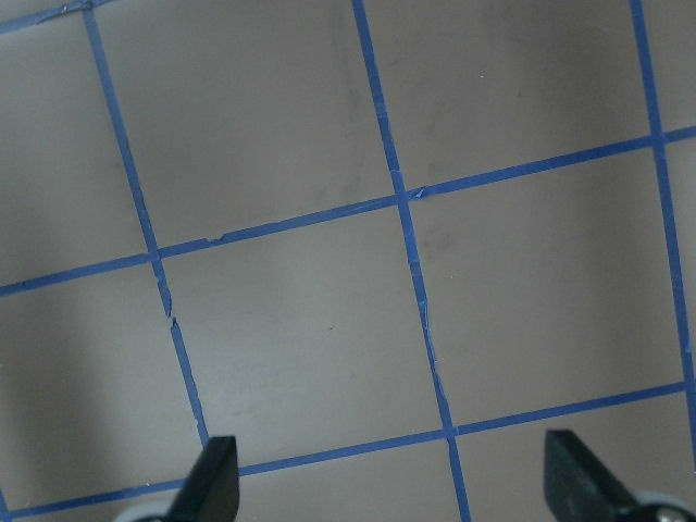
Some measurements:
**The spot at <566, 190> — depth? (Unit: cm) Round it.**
46

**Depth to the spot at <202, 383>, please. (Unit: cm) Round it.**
51

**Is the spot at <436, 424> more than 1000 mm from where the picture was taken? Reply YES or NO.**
NO

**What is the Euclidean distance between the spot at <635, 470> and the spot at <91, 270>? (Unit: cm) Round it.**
57

